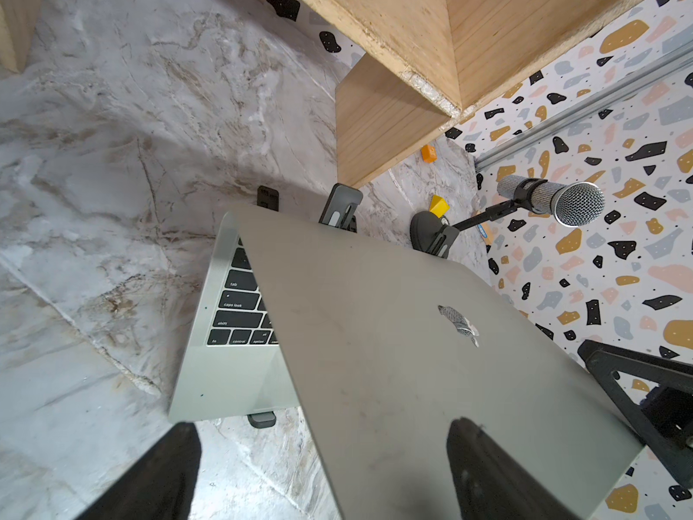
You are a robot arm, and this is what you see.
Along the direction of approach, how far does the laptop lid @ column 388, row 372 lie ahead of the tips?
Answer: 38 millimeters
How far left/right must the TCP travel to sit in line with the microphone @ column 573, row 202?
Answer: 297 millimeters right
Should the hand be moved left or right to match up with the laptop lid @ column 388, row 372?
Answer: right
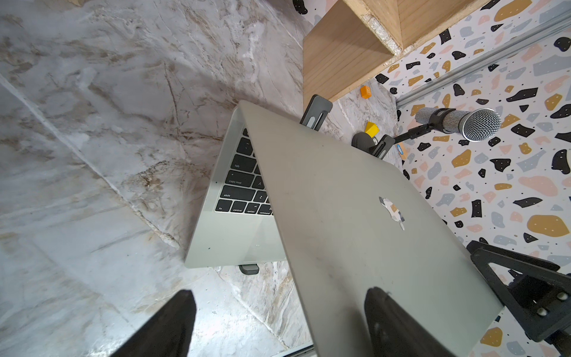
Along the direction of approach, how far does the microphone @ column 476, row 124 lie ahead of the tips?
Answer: 283 millimeters
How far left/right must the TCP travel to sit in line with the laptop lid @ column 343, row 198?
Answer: 53 millimeters right
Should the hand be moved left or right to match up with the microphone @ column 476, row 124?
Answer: right
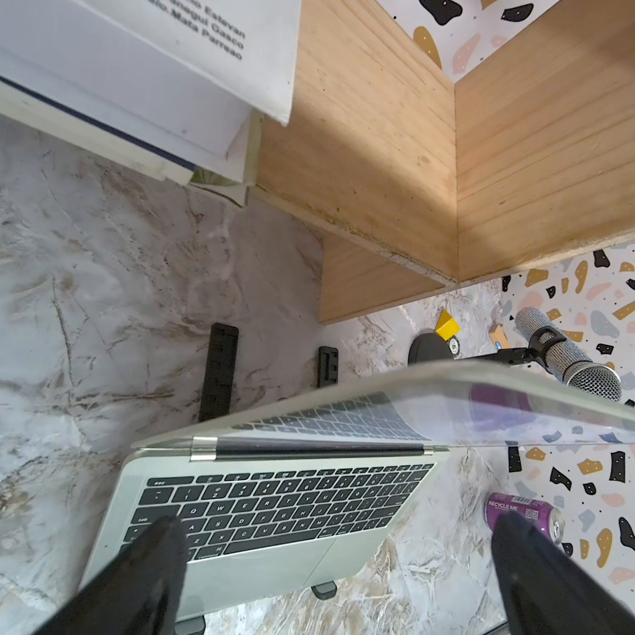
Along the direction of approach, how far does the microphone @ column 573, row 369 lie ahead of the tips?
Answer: 253 millimeters
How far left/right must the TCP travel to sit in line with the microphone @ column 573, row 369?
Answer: 240 millimeters right
